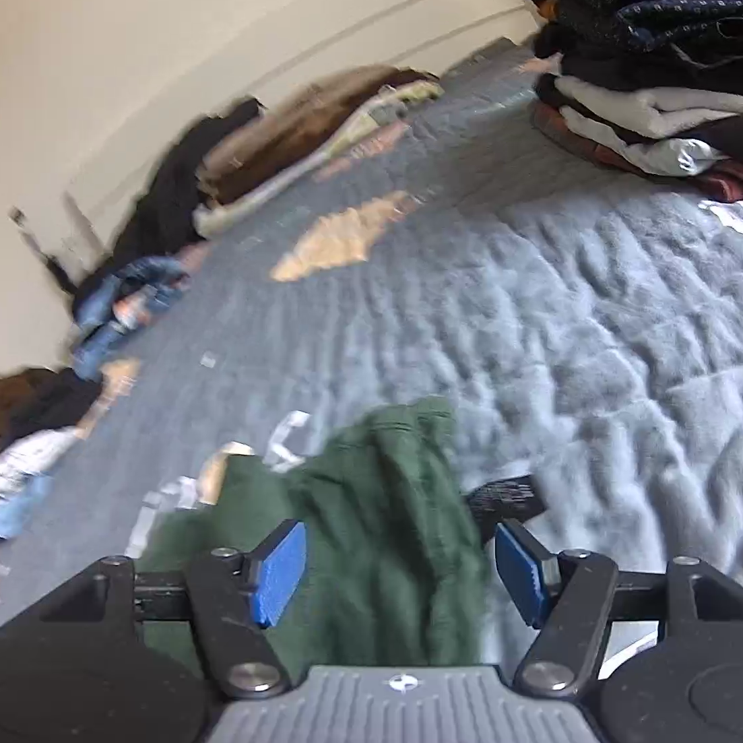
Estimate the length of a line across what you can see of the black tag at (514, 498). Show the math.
Real span ≈ 3.6 cm
Edges: (473, 518), (538, 488)
Span in the image = √((538 - 473)² + (518 - 488)²) = 72 px
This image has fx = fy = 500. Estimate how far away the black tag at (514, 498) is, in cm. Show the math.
Depth = focal length · real span / span in the image = 500 · 3.6 / 72 = 25.0 cm
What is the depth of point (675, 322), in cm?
26.0
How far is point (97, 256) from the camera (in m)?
1.709
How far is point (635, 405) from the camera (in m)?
0.241
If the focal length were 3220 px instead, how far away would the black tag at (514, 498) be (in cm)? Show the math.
Depth = focal length · real span / span in the image = 3220 · 3.6 / 72 = 161.0 cm
